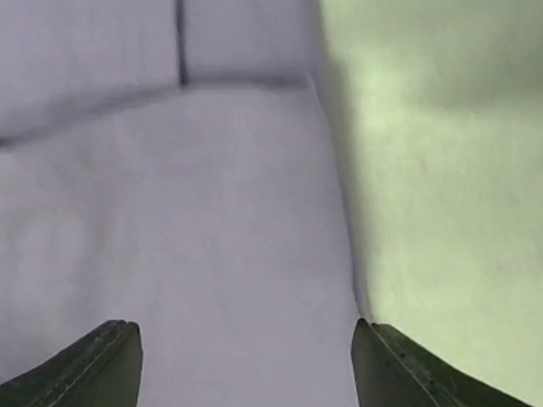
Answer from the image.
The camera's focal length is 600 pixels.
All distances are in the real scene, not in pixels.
Euclidean the spot at pixel (x=425, y=17)–the spot at pixel (x=502, y=328) = 0.124 m
d_depth(the spot at pixel (x=207, y=98), the spot at pixel (x=473, y=25)) = 0.035 m
the spot at pixel (x=289, y=40) / the spot at pixel (x=130, y=144) distance = 0.078 m
the spot at pixel (x=436, y=250) distance to camera = 0.230 m
est. distance the spot at pixel (x=473, y=25) to the spot at pixel (x=436, y=250) = 0.082 m
closer to camera (the spot at pixel (x=425, y=17) vs the spot at pixel (x=502, y=328)) = the spot at pixel (x=425, y=17)
excess range of the spot at pixel (x=130, y=144) relative to the spot at pixel (x=289, y=40) = 0.035 m
